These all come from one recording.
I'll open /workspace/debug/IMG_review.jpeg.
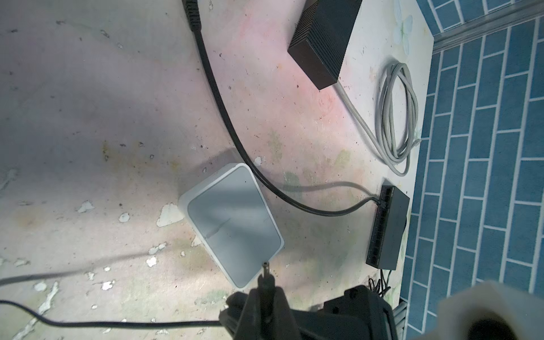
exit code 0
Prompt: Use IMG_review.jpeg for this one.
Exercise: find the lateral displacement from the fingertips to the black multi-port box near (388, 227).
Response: 257 millimeters right

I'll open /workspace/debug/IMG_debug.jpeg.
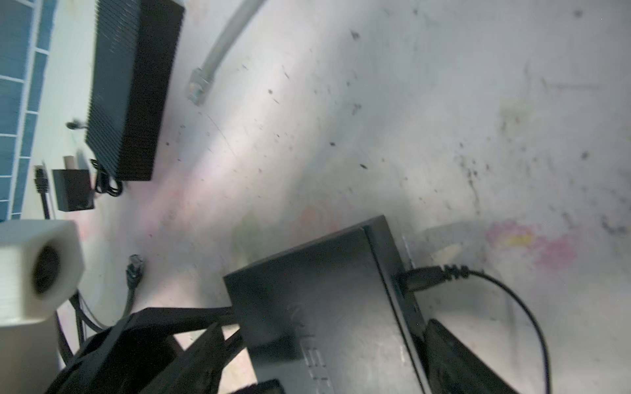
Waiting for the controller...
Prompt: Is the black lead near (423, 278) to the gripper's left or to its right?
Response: Right

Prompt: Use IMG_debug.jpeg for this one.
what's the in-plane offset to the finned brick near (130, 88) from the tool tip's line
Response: 139 millimeters left, 86 millimeters up

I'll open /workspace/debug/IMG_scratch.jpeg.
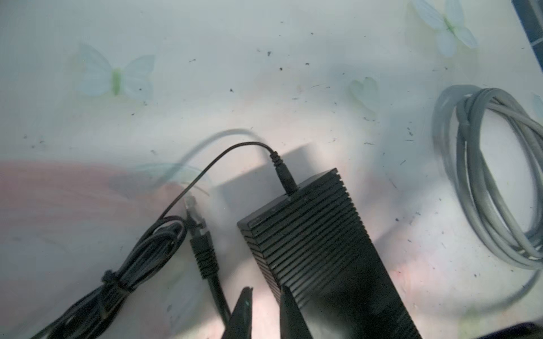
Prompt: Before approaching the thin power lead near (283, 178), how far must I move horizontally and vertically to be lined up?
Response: 15 millimeters right, 31 millimeters up

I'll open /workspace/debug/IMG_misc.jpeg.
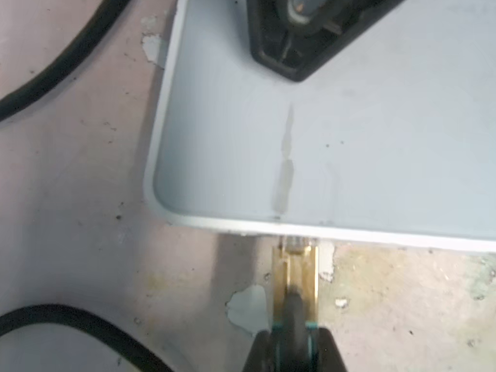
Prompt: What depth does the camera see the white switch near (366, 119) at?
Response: 96 millimeters

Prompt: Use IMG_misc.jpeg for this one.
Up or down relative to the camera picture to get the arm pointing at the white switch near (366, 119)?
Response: Up

